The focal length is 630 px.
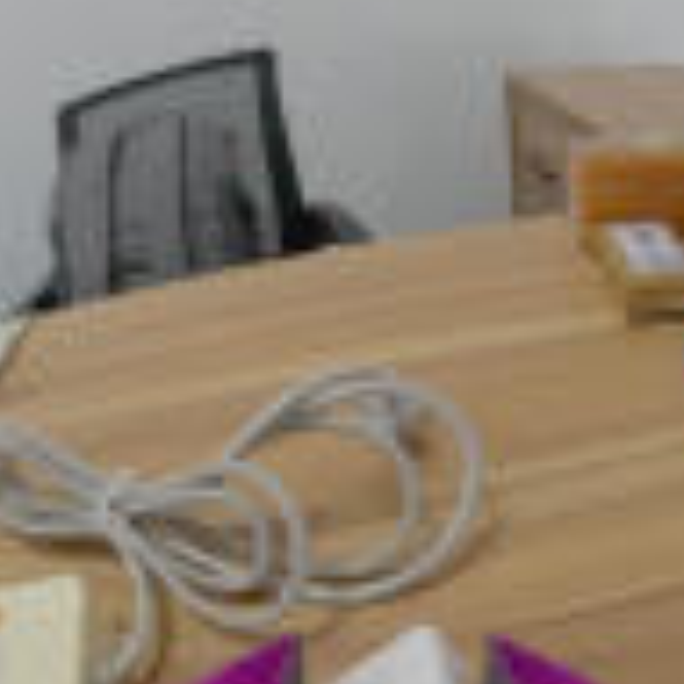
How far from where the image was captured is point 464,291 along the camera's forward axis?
1.505 feet

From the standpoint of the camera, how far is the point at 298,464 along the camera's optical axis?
1.107ft

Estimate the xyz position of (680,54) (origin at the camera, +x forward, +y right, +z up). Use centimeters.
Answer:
(123.1, 78.1, 71.3)

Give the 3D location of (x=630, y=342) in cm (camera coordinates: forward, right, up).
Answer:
(37.4, 18.3, 0.3)

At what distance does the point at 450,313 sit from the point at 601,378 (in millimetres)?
122

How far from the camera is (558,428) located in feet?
1.054

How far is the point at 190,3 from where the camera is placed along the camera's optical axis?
1371 mm

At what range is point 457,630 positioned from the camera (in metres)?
0.234

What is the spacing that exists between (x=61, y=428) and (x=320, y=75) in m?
1.325

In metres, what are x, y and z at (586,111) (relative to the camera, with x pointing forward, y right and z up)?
(0.852, 0.357, 0.354)

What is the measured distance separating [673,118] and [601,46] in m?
0.863

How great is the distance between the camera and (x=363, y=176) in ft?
5.401

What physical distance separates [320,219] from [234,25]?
2.475ft

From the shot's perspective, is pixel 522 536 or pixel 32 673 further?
pixel 522 536

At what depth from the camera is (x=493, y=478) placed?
0.300 meters

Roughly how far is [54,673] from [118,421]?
20.9 centimetres

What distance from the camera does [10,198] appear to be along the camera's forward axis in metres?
1.567

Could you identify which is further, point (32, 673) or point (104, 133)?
point (104, 133)

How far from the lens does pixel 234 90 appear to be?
1.008m

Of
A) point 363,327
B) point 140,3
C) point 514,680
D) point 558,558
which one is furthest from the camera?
point 140,3

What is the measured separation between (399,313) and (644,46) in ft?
4.647

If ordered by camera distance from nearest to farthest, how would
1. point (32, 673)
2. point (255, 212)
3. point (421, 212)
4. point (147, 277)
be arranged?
1. point (32, 673)
2. point (147, 277)
3. point (255, 212)
4. point (421, 212)

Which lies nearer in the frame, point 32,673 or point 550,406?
point 32,673
